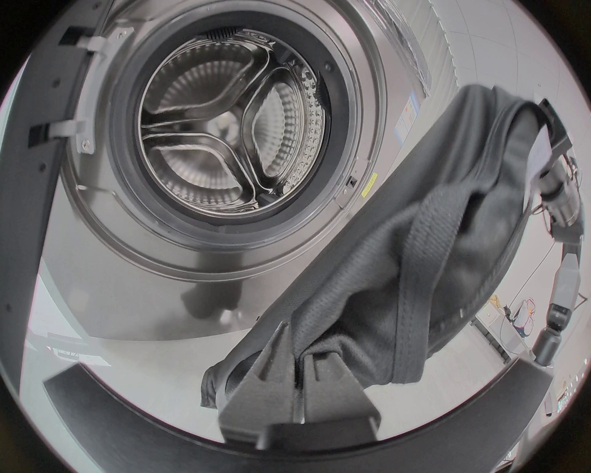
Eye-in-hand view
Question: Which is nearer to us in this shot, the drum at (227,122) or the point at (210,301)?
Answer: point at (210,301)

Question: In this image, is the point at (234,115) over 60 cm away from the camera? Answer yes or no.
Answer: no

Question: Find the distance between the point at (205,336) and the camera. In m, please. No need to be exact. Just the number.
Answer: 0.33

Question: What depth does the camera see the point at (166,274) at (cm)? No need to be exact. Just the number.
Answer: 19

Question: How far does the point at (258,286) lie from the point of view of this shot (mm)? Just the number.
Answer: 307

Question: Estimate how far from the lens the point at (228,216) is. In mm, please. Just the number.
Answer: 269

